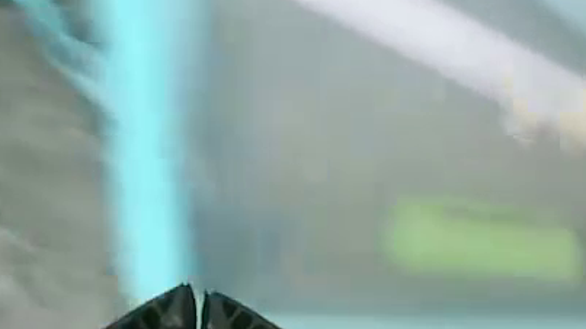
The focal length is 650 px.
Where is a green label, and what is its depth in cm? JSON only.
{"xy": [482, 240], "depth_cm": 15.4}
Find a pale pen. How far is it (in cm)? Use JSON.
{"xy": [423, 31], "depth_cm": 14.3}
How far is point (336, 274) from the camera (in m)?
0.153
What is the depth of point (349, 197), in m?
0.149
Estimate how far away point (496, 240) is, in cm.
15.4
